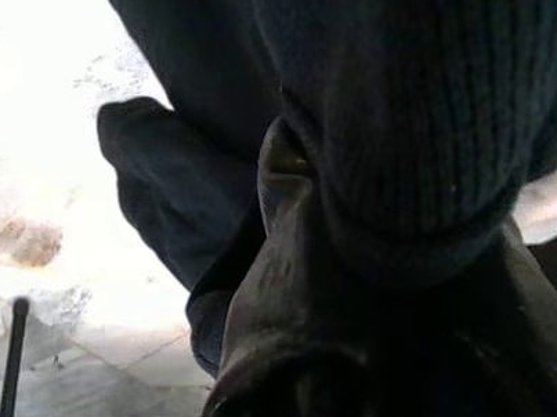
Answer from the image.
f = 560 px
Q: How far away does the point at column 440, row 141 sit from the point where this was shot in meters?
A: About 0.064 metres.
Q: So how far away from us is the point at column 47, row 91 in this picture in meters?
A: 0.842 metres from the camera.
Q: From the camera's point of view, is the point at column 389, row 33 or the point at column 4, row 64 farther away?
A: The point at column 4, row 64, it's more distant.
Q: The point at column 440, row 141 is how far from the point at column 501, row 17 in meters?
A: About 0.014 metres.
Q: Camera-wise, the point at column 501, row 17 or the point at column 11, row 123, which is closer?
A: The point at column 501, row 17 is closer.
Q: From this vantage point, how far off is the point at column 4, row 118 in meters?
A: The camera is 0.853 metres from the point at column 4, row 118.
